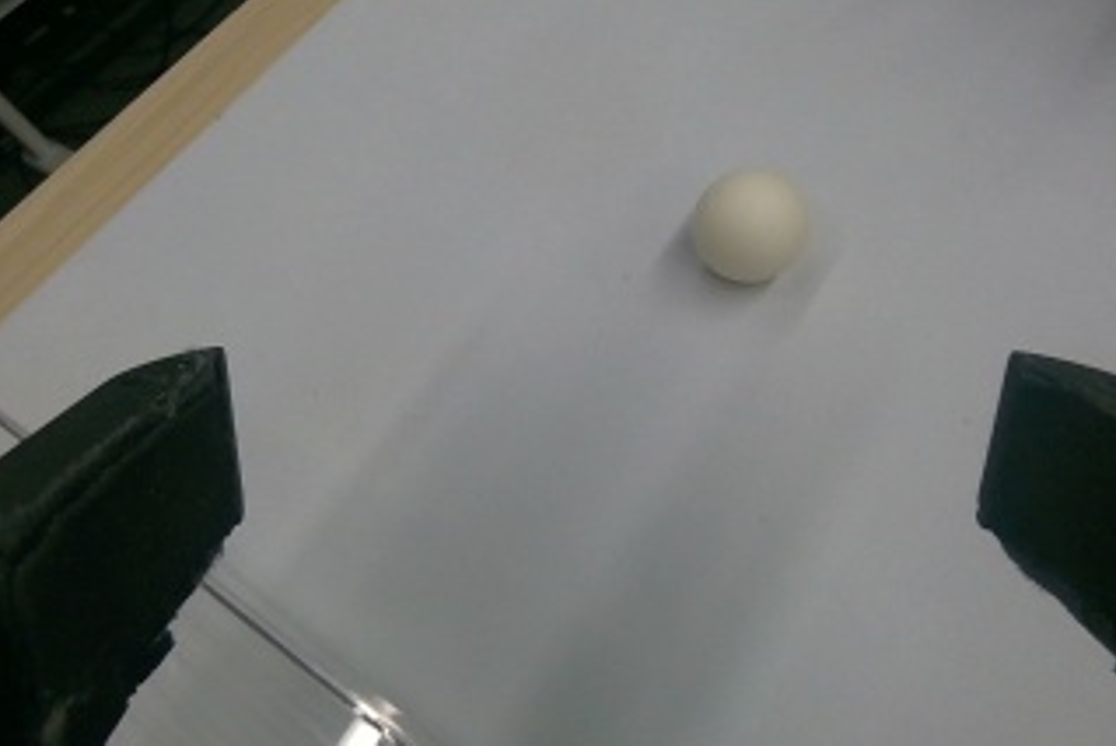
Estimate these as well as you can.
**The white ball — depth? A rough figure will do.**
~10 inches

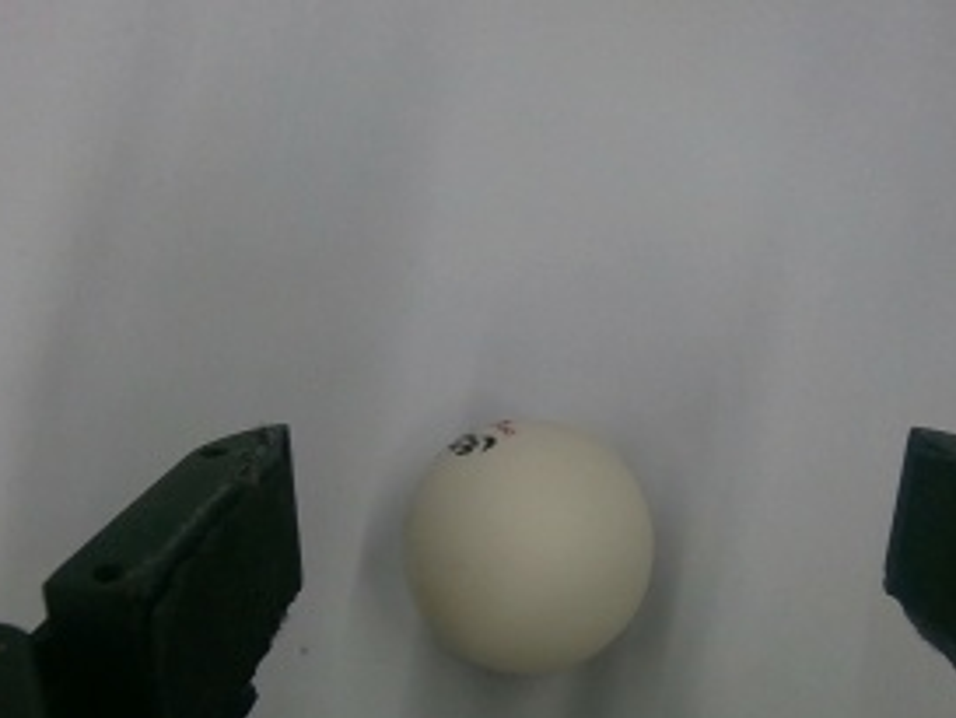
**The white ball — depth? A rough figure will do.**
~4 inches

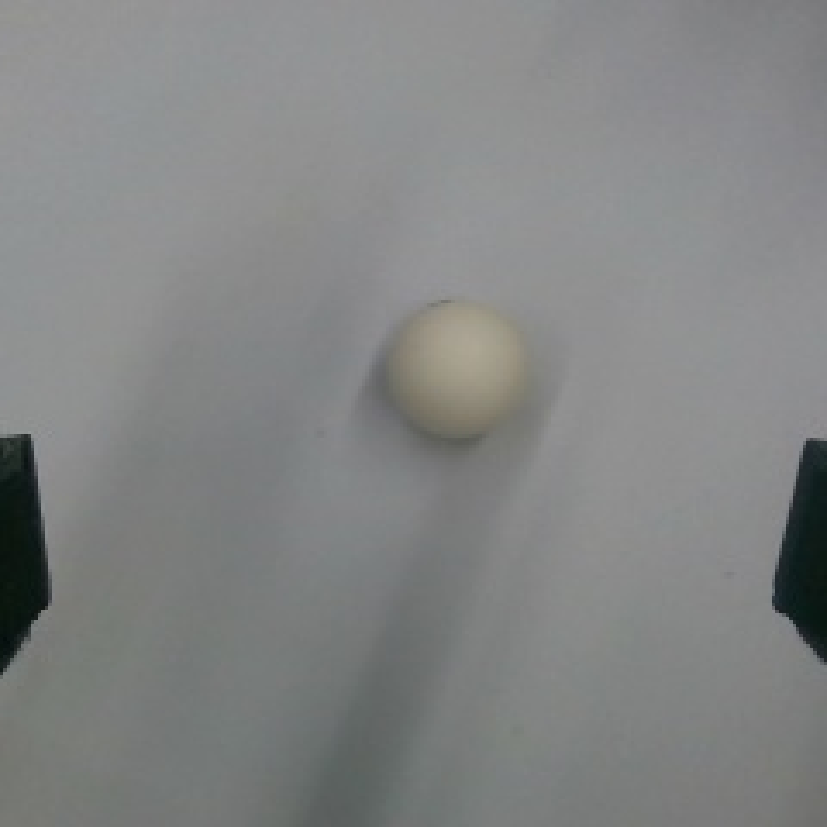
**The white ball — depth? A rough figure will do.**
~8 inches

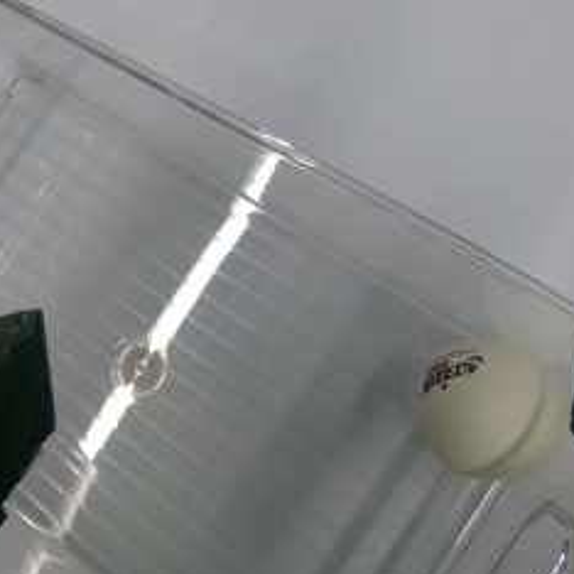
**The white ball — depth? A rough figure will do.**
~6 inches

